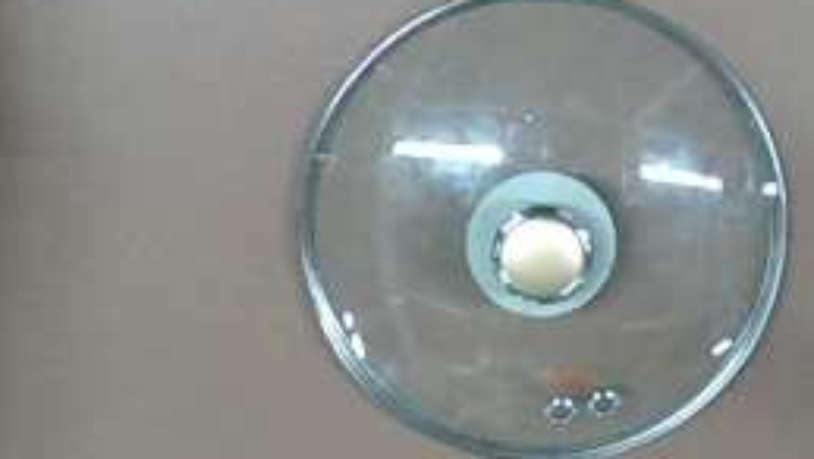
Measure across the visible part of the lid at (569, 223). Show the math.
Physical size: about 23.8 cm
Endpoints: (303, 223), (784, 223)
Size in pixels = 784 - 303 = 481 px
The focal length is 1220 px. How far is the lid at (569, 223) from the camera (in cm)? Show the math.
Depth = focal length * physical size / size in pixels = 1220 * 23.8 / 481 = 60.4 cm
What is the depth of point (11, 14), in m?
0.614
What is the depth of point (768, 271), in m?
0.600
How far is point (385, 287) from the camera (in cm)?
61.5
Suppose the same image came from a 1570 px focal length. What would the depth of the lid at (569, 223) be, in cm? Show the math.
Depth = focal length * physical size / size in pixels = 1570 * 23.8 / 481 = 77.7 cm
